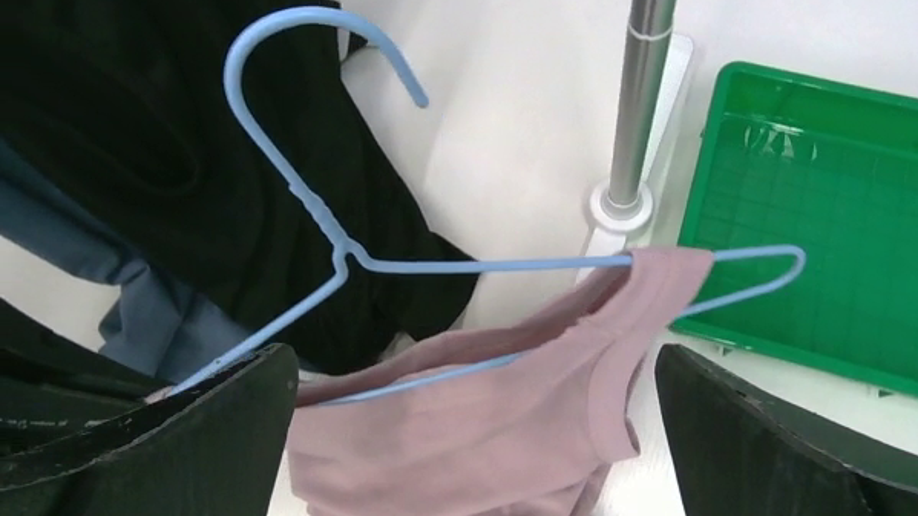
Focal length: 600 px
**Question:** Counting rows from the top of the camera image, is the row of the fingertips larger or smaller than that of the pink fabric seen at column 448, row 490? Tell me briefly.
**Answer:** The row number is smaller for the fingertips.

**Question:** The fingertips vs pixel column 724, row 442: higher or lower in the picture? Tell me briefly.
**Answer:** In the picture, the fingertips appear higher than pixel column 724, row 442.

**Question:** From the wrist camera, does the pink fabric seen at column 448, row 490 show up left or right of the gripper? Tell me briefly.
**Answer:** Easy: left.

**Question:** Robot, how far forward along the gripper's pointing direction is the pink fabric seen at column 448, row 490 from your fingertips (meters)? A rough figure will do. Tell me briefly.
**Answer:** Close to 0.07 m.

